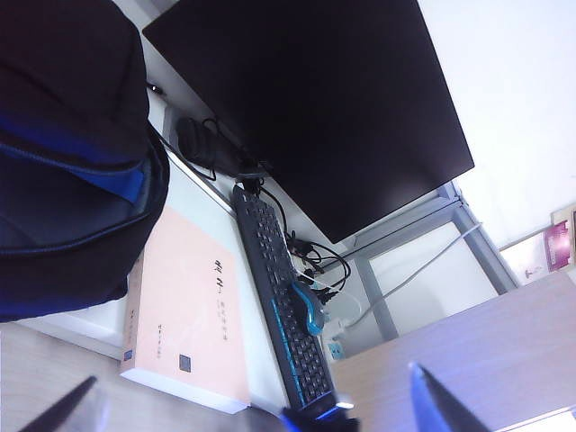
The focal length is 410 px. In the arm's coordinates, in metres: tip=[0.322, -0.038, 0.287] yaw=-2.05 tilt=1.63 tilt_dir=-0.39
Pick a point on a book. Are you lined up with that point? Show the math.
Book: at (184, 315)
Where the gripper would land if lowered straight down: below the picture
Offset right in the picture ≈ 0.097 m
Offset up in the picture ≈ 0.276 m
Picture right, in the arm's axes = (cos(yaw), sin(yaw)) = (cos(-2.05), sin(-2.05)) = (-0.461, -0.887)
Picture up, in the arm's axes = (-sin(yaw), cos(yaw)) = (0.887, -0.461)
Move = offset right * picture right + offset up * picture up = 0.097 * (-0.461, -0.887) + 0.276 * (0.887, -0.461) = (0.200, -0.213) m
New position = tip + move = (0.322, -0.038) + (0.200, -0.213) = (0.522, -0.251) m
Length of the move = sqrt(0.200^2 + (-0.213)^2) = 0.292 m
Lined up (within 0.02 m)? 0.292 >= 0.02, so no
